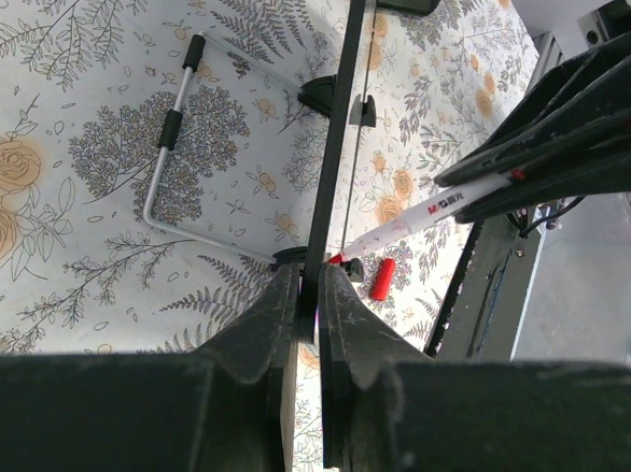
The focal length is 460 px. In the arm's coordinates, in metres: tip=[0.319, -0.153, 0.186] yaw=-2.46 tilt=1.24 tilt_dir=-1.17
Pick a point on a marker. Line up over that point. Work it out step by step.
Marker: at (424, 214)
Going straight down, the gripper lands at: (135, 307)
Gap right in the picture: about 0.050 m
Gap up in the picture: about 0.029 m
Picture right, in the arm's axes = (cos(yaw), sin(yaw)) = (cos(-2.46), sin(-2.46)) = (-0.777, -0.630)
Picture up, in the arm's axes = (-sin(yaw), cos(yaw)) = (0.630, -0.777)
Move = gap right * picture right + gap up * picture up = 0.050 * (-0.777, -0.630) + 0.029 * (0.630, -0.777) = (-0.021, -0.054) m
Target = tip + move = (0.319, -0.153) + (-0.021, -0.054) = (0.298, -0.207) m
Distance to move = sqrt((-0.021)^2 + (-0.054)^2) = 0.058 m
Lined up to begin with (within 0.02 m)? 0.058 >= 0.02, so no
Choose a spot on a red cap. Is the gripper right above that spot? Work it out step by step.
Red cap: at (387, 268)
Going straight down, the gripper lands at: (135, 307)
Gap right in the picture: about 0.218 m
Gap up in the picture: about 0.047 m
Picture right, in the arm's axes = (cos(yaw), sin(yaw)) = (cos(-2.46), sin(-2.46)) = (-0.777, -0.630)
Picture up, in the arm's axes = (-sin(yaw), cos(yaw)) = (0.630, -0.777)
Move = gap right * picture right + gap up * picture up = 0.218 * (-0.777, -0.630) + 0.047 * (0.630, -0.777) = (-0.140, -0.174) m
Target = tip + move = (0.319, -0.153) + (-0.140, -0.174) = (0.179, -0.327) m
Distance to move = sqrt((-0.140)^2 + (-0.174)^2) = 0.223 m
Lined up (within 0.02 m)? 0.223 >= 0.02, so no
